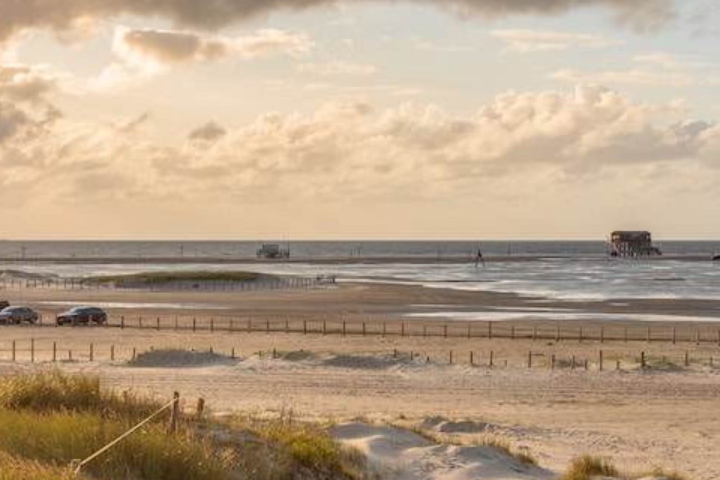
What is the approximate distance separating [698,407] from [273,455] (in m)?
20.9

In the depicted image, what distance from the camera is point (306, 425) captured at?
2450cm

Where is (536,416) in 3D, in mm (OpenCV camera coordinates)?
(5207, 5212, 31489)

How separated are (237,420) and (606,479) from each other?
25.5 ft

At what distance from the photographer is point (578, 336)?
57.8 m

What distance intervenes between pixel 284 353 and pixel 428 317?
2670cm

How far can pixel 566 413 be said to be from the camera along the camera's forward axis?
105ft

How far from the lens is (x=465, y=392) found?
3739 cm

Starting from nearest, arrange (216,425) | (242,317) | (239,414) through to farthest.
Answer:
(216,425)
(239,414)
(242,317)

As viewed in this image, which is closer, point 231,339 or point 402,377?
point 402,377

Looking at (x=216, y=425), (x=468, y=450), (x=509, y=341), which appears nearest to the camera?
(x=216, y=425)

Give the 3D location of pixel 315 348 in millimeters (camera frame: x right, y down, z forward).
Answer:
(-1960, 5349, 54094)

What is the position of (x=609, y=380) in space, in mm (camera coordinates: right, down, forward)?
(9272, 5263, 39327)

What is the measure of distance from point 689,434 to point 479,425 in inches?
215

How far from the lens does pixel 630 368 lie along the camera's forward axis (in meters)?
42.2

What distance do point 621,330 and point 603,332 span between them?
138cm

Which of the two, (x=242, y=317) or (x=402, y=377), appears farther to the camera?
(x=242, y=317)

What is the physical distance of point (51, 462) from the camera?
12.5m

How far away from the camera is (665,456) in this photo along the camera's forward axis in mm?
23438

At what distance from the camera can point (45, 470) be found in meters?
10.8

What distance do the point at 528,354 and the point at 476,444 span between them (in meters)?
27.6

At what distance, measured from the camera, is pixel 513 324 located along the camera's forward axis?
65.6 meters

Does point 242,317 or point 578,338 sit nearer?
point 578,338
